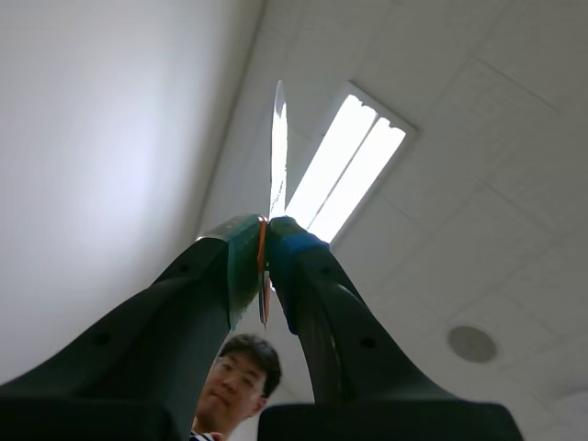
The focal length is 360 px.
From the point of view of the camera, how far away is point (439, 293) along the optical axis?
152.1cm

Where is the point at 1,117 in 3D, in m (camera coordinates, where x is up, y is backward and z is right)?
(0.248, -0.865, -0.729)

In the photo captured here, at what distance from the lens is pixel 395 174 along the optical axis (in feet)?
4.501

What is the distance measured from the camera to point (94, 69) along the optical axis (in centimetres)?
97.2

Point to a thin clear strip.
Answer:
[277,147]

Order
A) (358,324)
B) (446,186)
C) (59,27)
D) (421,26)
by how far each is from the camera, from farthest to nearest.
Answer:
1. (446,186)
2. (421,26)
3. (59,27)
4. (358,324)

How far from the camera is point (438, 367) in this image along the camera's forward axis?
171.8cm

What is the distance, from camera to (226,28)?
1278 millimetres

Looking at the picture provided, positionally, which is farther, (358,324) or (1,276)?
(1,276)

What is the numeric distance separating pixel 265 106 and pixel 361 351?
1.576 m

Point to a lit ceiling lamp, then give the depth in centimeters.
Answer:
[349, 170], 149.6 centimeters

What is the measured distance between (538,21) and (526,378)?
1.343 m

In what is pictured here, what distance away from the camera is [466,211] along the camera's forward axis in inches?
50.88

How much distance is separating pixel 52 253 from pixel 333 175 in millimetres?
1129

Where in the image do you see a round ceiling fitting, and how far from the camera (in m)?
[471, 344], 1.553 m

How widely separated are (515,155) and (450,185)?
0.226 m

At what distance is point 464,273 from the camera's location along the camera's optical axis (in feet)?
4.634

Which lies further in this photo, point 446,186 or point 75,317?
point 75,317

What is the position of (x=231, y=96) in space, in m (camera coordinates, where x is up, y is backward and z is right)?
(0.534, -1.561, -0.295)

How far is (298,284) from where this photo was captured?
0.314 ft
